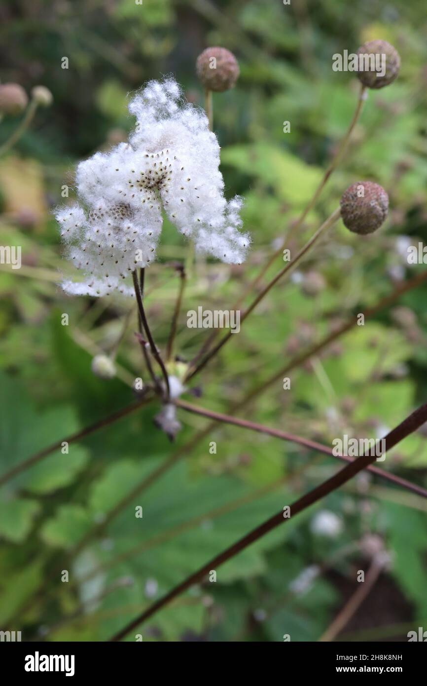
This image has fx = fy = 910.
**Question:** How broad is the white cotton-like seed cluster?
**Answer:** 1.7 inches

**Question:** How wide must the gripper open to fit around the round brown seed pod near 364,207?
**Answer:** 0.4 inches

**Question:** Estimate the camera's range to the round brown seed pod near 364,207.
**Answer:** 7.8 inches

